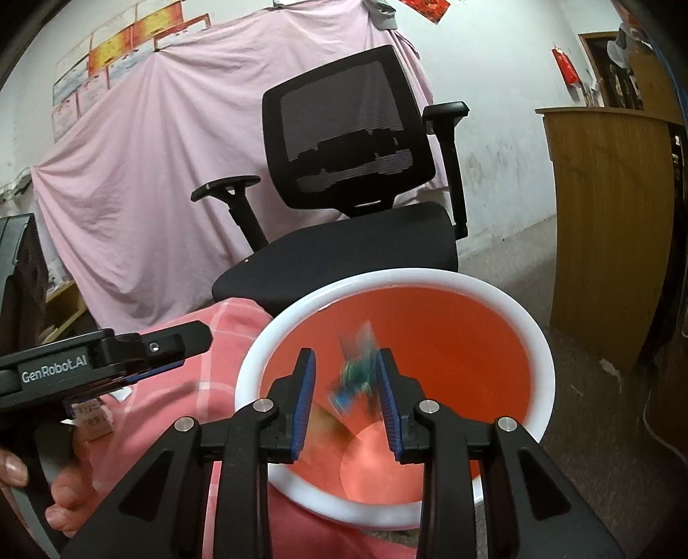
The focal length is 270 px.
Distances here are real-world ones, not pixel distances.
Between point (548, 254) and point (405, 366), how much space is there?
4.498 ft

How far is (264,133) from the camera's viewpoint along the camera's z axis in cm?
68.8

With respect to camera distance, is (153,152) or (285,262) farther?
(153,152)

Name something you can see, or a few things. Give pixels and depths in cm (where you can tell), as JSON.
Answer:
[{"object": "blurred green-and-blue wrapper", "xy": [357, 374]}, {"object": "bin", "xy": [430, 275], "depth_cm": 29.9}]

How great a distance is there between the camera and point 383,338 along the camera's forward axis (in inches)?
12.99

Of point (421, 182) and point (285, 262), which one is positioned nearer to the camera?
point (285, 262)

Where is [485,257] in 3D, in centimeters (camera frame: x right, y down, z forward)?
(80.8, -16.8, 132.2)

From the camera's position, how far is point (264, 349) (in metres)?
0.255

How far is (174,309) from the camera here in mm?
991

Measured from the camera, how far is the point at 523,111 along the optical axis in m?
1.149

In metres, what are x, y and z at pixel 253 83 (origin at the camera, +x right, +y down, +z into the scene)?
(-0.355, -0.822, 0.786)

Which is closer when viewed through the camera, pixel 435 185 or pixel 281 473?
pixel 281 473

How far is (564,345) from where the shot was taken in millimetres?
649

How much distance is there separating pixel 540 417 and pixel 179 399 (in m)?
0.281

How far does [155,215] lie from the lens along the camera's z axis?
0.844 m

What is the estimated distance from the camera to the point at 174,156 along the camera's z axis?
2.587 feet

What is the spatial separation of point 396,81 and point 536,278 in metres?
1.049

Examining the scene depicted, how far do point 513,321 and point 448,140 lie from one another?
364 millimetres
